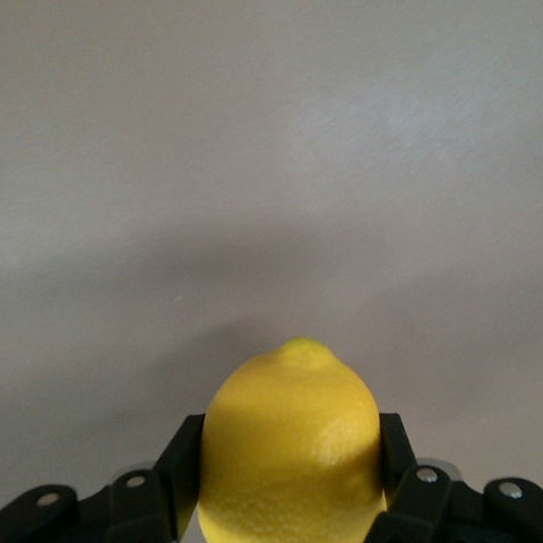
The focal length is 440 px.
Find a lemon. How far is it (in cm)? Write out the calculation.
Position in the image: (290, 441)
Edge pixels: (201, 440), (379, 440)
Size in pixels = 379 − 201 = 178 px
Actual size ≈ 5.8 cm
Depth = focal length × actual size / size in pixels = 440 × 5.8 / 178 = 14.3 cm
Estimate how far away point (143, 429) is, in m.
0.258
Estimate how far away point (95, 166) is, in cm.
23.1
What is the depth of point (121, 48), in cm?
22.1
